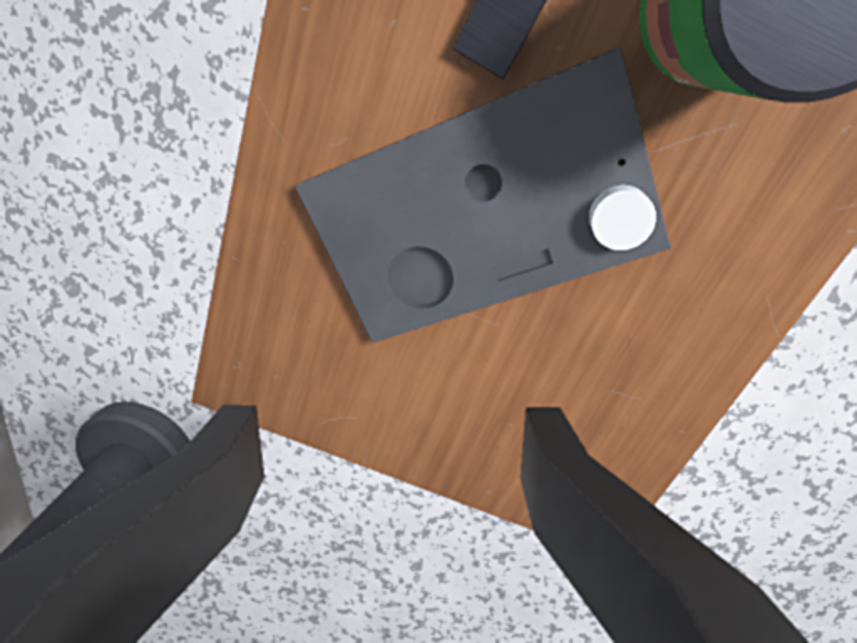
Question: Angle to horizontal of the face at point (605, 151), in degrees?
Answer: 0

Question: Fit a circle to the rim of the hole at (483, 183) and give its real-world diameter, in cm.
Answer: 2.1

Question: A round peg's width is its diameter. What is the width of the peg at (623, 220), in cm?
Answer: 3.2

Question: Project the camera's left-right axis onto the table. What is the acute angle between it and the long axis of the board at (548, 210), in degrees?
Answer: 23

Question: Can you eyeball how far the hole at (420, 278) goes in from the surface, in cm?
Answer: 0.8

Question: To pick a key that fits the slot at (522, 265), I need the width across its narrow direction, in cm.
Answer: 1.0

